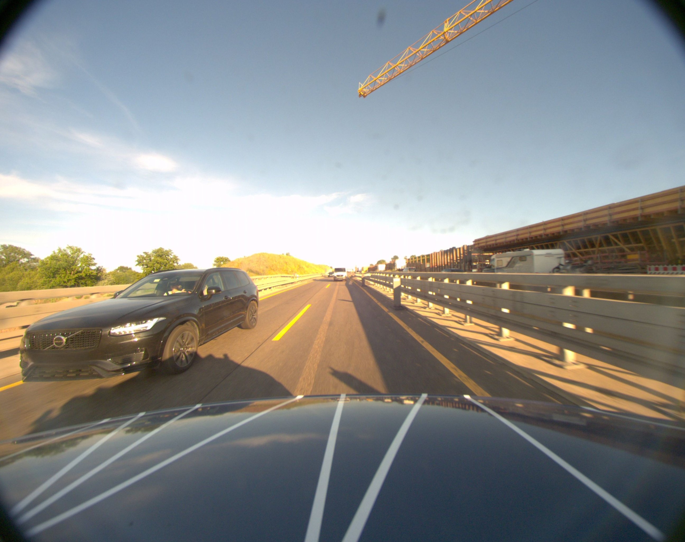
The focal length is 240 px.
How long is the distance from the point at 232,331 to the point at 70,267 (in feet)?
361

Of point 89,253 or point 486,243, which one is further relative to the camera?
point 89,253

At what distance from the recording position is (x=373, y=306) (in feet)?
37.2

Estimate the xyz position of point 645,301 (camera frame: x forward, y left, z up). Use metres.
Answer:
(2.46, -3.08, -0.29)

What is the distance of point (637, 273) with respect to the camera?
15.7m

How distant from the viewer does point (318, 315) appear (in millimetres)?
9211

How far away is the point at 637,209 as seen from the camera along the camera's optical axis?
50.7ft

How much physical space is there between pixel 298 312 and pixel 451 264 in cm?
3822

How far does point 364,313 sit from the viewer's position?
9.51 m

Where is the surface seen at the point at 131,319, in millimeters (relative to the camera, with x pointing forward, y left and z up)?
(3603, 3183, -677)

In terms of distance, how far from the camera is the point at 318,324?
7.79 m

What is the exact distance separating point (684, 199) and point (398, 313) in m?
18.2

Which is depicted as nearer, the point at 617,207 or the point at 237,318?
the point at 237,318

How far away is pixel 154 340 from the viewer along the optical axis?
135 inches

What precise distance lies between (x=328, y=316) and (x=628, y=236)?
23507mm

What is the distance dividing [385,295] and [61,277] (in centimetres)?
10836

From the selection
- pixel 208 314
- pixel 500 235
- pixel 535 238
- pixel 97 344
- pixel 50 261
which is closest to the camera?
pixel 97 344

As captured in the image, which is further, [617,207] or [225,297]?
[617,207]

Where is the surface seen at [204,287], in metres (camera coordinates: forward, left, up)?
(5.08, 2.94, -0.29)

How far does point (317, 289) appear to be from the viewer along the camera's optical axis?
73.9 ft

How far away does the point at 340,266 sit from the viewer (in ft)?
121

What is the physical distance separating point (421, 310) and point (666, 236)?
21944 mm

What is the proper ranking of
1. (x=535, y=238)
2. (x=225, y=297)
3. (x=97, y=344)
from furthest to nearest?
(x=535, y=238) → (x=225, y=297) → (x=97, y=344)
